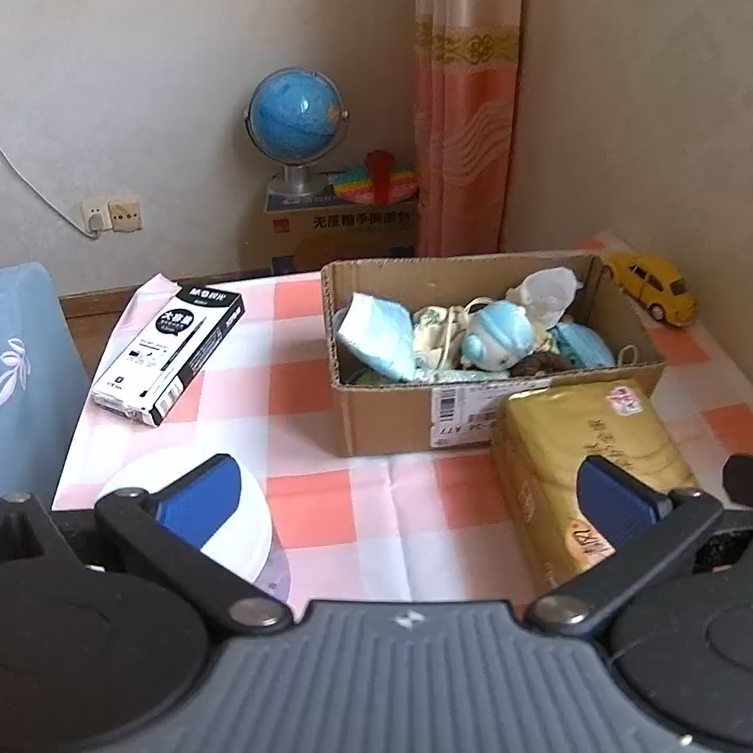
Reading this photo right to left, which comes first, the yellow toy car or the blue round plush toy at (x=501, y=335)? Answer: the yellow toy car
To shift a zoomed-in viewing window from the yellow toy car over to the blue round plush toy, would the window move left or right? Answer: left
